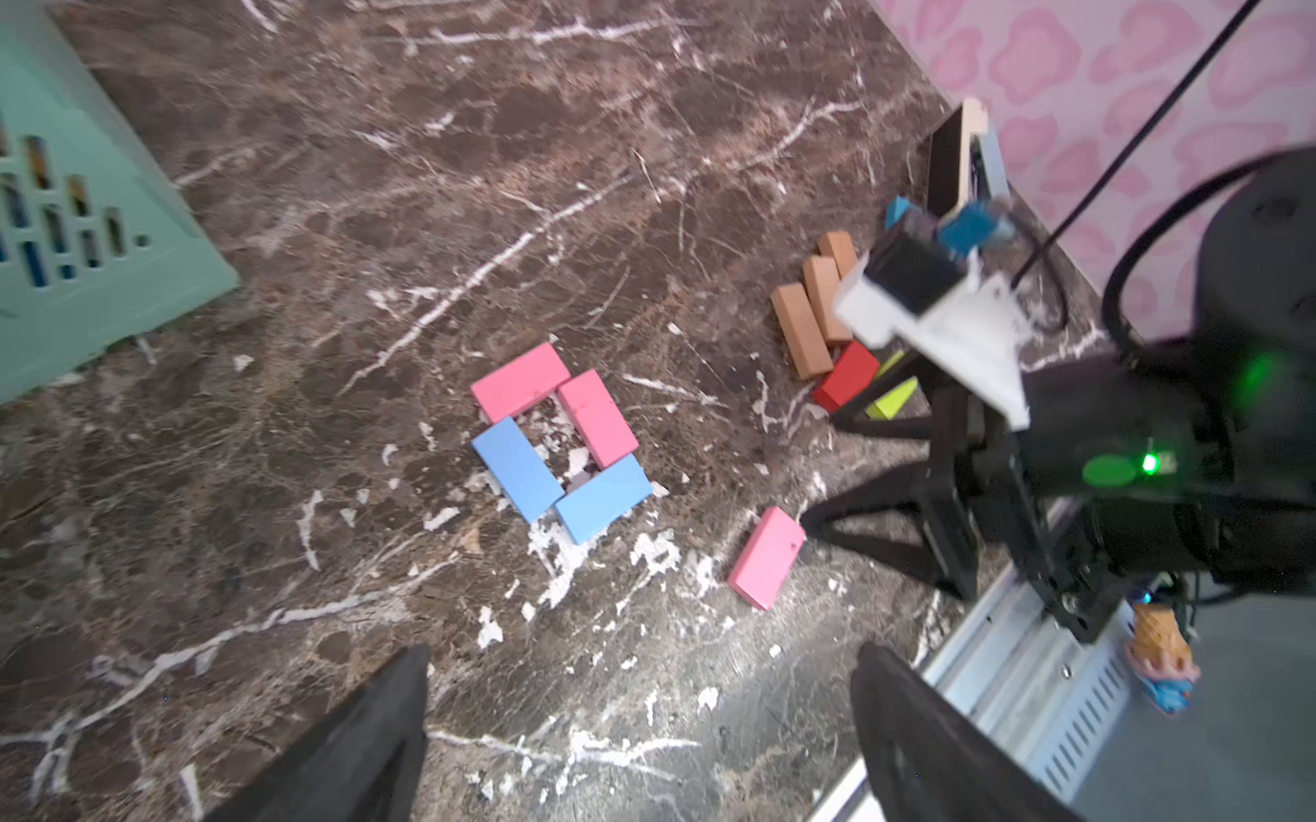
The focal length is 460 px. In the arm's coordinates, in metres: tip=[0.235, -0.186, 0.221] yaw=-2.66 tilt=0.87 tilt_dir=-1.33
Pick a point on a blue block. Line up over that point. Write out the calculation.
Blue block: at (504, 449)
Spot straight below the gripper: (550, 623)
Offset right in the image ≈ -0.037 m
Offset up in the image ≈ 0.096 m
Image right, in the arm's axes = (cos(yaw), sin(yaw)) = (cos(-2.66), sin(-2.66)) = (-0.886, -0.463)
Image up, in the arm's axes = (-sin(yaw), cos(yaw)) = (0.463, -0.886)
Move = offset right * image right + offset up * image up = -0.037 * (-0.886, -0.463) + 0.096 * (0.463, -0.886) = (0.077, -0.068) m
Target = tip + move = (0.235, -0.186) + (0.077, -0.068) = (0.312, -0.254) m
Distance to move = sqrt(0.077^2 + (-0.068)^2) = 0.103 m
Lined up before moving (within 0.02 m)? 0.103 >= 0.02, so no
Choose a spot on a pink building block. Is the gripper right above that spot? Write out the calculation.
Pink building block: at (504, 392)
Spot straight below the gripper: (550, 623)
Offset right in the image ≈ -0.041 m
Offset up in the image ≈ 0.132 m
Image right, in the arm's axes = (cos(yaw), sin(yaw)) = (cos(-2.66), sin(-2.66)) = (-0.886, -0.463)
Image up, in the arm's axes = (-sin(yaw), cos(yaw)) = (0.463, -0.886)
Move = offset right * image right + offset up * image up = -0.041 * (-0.886, -0.463) + 0.132 * (0.463, -0.886) = (0.097, -0.098) m
Target = tip + move = (0.235, -0.186) + (0.097, -0.098) = (0.332, -0.284) m
Distance to move = sqrt(0.097^2 + (-0.098)^2) = 0.138 m
Lined up (within 0.02 m)? 0.138 >= 0.02, so no
